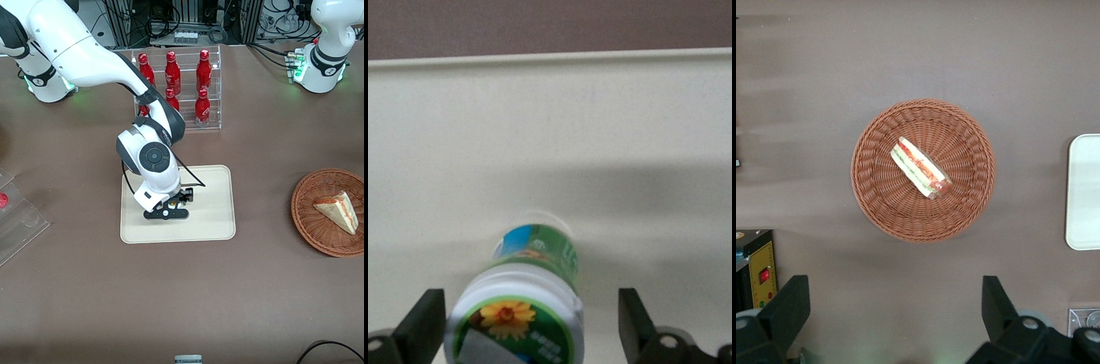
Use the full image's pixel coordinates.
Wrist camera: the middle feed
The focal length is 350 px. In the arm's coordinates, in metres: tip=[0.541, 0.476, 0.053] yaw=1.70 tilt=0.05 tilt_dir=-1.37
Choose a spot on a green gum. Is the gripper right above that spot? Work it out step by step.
Green gum: pixel (521, 326)
Spot straight below the gripper: (533, 295)
Offset right in the picture ≈ -0.002 m
Offset up in the picture ≈ 0.000 m
Picture right, in the arm's axes = (cos(yaw), sin(yaw)) = (cos(1.70), sin(1.70)) = (-0.129, 0.992)
Picture up, in the arm's axes = (-sin(yaw), cos(yaw)) = (-0.992, -0.129)
Move = offset right × picture right + offset up × picture up = -0.002 × (-0.129, 0.992) + 0.000 × (-0.992, -0.129) = (0.000, -0.002) m
Goal = tip + move = (0.541, 0.476) + (0.000, -0.002) = (0.541, 0.474) m
Length of the move = √(0.000² + (-0.002)²) = 0.002 m
Lined up (within 0.02 m)? 0.002 < 0.02, so yes
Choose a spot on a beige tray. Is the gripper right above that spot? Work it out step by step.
Beige tray: pixel (697, 138)
Spot straight below the gripper: (533, 295)
Offset right in the picture ≈ 0.089 m
Offset up in the picture ≈ 0.065 m
Picture right, in the arm's axes = (cos(yaw), sin(yaw)) = (cos(1.70), sin(1.70)) = (-0.129, 0.992)
Picture up, in the arm's axes = (-sin(yaw), cos(yaw)) = (-0.992, -0.129)
Move = offset right × picture right + offset up × picture up = 0.089 × (-0.129, 0.992) + 0.065 × (-0.992, -0.129) = (-0.076, 0.080) m
Goal = tip + move = (0.541, 0.476) + (-0.076, 0.080) = (0.465, 0.556) m
Length of the move = √((-0.076)² + 0.080²) = 0.110 m
Lined up (within 0.02 m)? 0.110 ≥ 0.02, so no
